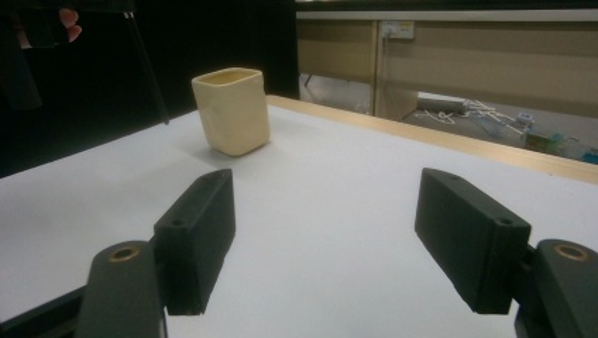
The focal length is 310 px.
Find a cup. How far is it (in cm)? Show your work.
Pixel: (229, 93)
Edges: (201, 119), (266, 103)
Size in pixels = √((266 − 201)² + (119 − 103)²) = 67 px
Actual size ≈ 9.3 cm
Distance = focal length × actual size / size in pixels = 310 × 9.3 / 67 = 43.0 cm
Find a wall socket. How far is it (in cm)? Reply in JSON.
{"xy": [397, 30], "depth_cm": 148.3}
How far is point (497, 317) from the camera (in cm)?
21.2
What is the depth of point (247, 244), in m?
0.29
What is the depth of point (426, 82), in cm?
153.2
